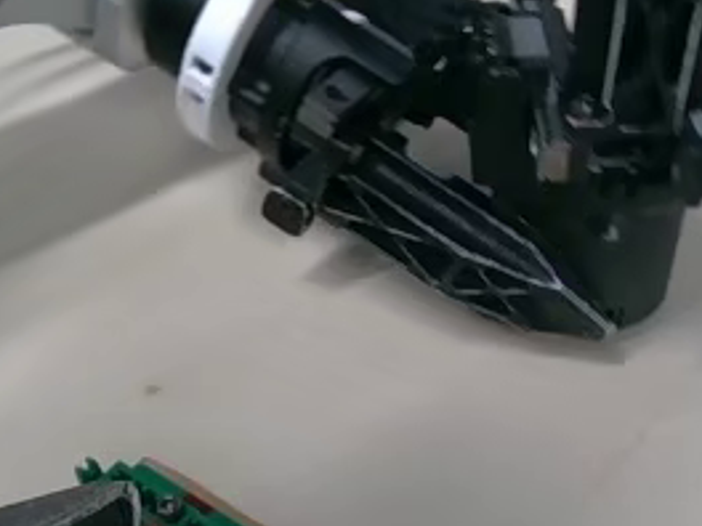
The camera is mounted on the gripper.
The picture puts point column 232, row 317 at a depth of 10 inches.
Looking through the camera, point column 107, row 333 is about 10 inches away.
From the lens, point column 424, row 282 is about 11 inches away.
